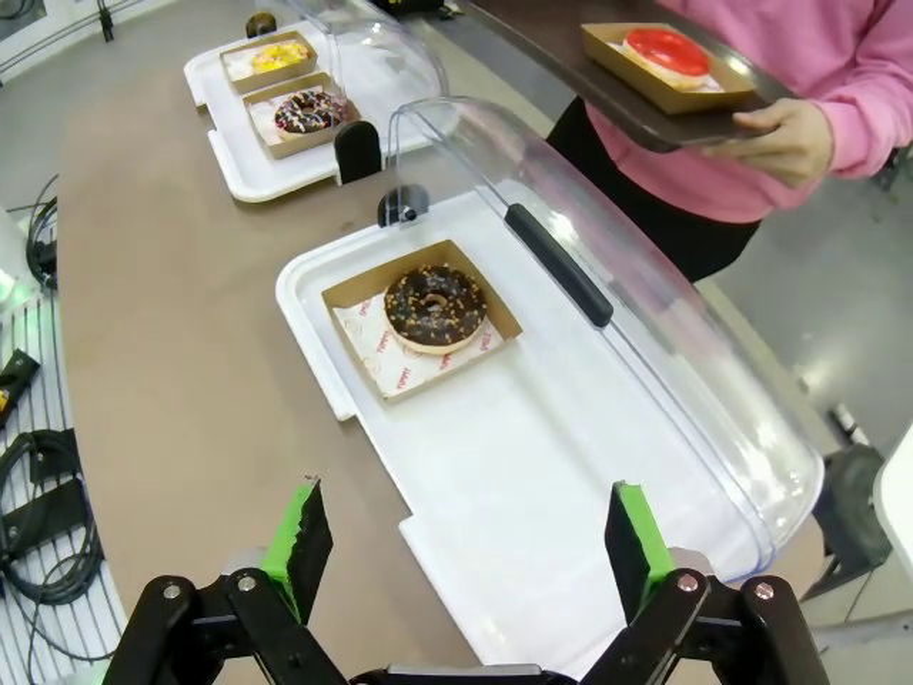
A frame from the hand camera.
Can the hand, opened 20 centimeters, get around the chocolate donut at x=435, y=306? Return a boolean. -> true
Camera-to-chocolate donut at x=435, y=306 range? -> 47.5 centimeters
